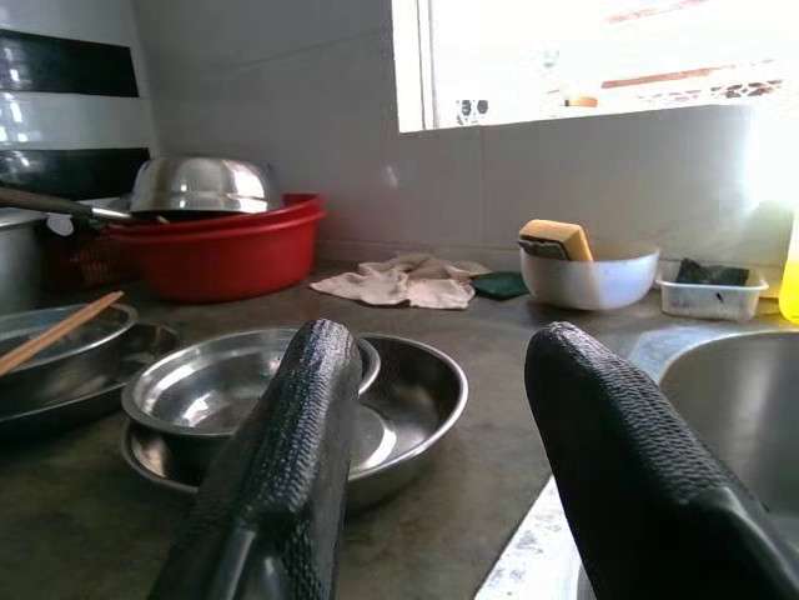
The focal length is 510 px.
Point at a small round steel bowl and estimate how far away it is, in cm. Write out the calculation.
Location: (179, 184)
Edge pixels: (134, 187), (277, 187)
Span in pixels = 277 − 134 = 143 px
Real span ≈ 18.0 cm
Distance from the camera = focal length × real span / span in pixels = 510 × 18.0 / 143 = 64.2 cm
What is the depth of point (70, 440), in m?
0.324
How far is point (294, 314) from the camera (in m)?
0.574
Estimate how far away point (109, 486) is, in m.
0.274
